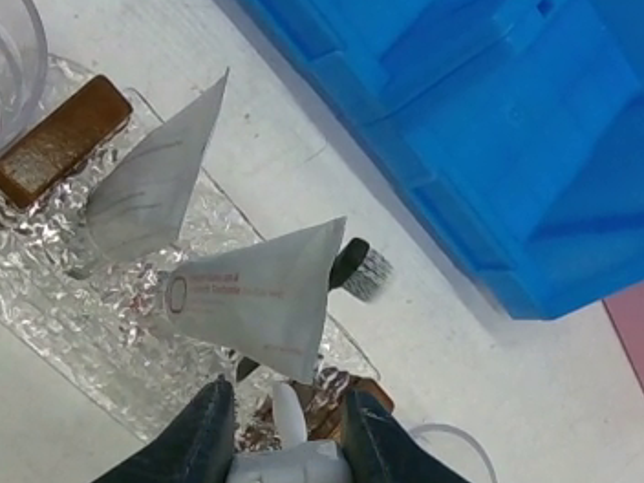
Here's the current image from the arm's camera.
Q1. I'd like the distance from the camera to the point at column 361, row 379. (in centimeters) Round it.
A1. Approximately 33 centimeters.

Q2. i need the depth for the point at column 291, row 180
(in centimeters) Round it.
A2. Close to 40 centimeters.

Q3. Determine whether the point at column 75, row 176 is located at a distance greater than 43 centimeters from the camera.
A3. nope

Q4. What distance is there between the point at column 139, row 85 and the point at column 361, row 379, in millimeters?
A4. About 182 millimeters apart.

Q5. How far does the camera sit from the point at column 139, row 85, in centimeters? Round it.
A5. Close to 37 centimeters.

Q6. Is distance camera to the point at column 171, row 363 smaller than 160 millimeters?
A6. nope

